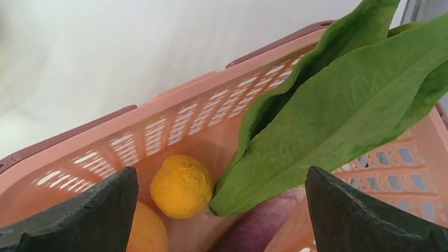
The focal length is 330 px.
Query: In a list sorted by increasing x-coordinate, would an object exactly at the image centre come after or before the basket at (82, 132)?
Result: after
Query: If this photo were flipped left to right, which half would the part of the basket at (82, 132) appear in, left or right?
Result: right
